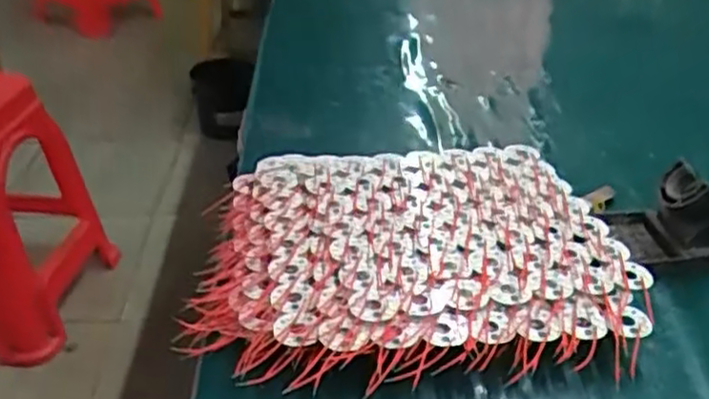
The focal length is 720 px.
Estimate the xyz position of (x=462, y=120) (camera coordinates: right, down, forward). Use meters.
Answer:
(0.111, -0.080, 0.741)

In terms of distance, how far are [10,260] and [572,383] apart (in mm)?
1129

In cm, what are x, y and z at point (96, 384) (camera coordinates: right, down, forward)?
(-47.1, 34.0, 132.3)

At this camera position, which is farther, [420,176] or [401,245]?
[420,176]

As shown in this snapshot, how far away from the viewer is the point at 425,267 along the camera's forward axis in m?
0.482

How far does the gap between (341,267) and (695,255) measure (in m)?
0.268

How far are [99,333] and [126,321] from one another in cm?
5.3

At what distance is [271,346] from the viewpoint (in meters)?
0.431

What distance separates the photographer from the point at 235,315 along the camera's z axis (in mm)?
460

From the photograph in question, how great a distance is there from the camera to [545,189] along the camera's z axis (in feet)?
1.872

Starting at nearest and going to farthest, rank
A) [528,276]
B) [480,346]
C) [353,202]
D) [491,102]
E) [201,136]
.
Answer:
[480,346] < [528,276] < [353,202] < [491,102] < [201,136]

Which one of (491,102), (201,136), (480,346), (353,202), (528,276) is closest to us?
(480,346)

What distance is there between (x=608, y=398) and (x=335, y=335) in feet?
0.561

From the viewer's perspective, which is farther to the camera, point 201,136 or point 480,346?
point 201,136

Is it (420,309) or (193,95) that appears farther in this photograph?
(193,95)

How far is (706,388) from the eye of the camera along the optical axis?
1.442 ft

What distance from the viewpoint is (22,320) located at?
1315mm

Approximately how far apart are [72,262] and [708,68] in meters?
1.242

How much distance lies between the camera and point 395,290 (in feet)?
1.500

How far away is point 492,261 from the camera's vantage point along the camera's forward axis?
0.489 metres

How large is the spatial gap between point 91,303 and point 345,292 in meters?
1.118

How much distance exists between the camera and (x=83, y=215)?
1510 mm

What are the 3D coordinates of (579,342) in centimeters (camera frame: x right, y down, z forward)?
(13.9, 8.8, 43.2)
